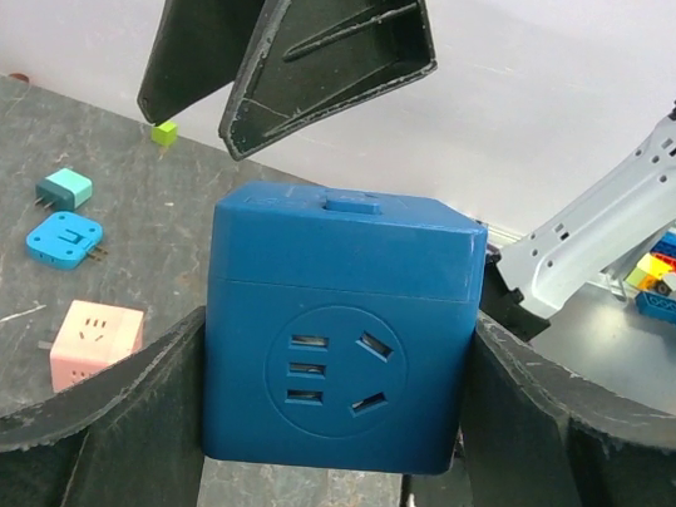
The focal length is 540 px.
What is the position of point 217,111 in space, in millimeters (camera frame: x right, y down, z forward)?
(-173, -205, 778)

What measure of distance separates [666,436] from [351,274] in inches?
2.52

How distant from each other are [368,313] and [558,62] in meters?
0.66

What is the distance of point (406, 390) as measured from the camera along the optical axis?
117 millimetres

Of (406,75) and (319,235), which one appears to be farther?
(406,75)

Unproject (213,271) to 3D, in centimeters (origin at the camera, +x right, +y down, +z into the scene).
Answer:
(-2.6, 0.4, 11.5)

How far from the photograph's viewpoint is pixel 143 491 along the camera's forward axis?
0.291 ft

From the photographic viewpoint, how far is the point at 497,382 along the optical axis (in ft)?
0.34

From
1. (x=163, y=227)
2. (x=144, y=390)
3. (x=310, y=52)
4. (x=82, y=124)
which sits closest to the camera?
(x=144, y=390)

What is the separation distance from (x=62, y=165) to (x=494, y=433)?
0.68m

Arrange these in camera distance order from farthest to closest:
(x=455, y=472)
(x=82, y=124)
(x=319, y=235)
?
(x=82, y=124) > (x=455, y=472) > (x=319, y=235)

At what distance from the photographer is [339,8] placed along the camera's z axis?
0.590 feet

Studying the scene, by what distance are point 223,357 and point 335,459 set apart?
33 millimetres

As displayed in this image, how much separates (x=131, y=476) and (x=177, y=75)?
19.7 cm

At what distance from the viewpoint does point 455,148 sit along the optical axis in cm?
76.2

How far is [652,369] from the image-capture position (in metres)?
0.70

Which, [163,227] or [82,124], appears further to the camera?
[82,124]

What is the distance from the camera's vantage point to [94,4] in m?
0.72

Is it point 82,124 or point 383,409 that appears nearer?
point 383,409

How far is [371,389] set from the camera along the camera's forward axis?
0.12m

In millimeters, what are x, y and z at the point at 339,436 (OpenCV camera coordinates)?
(0, 40, 118)

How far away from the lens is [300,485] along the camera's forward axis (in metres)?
0.46

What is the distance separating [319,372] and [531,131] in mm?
694
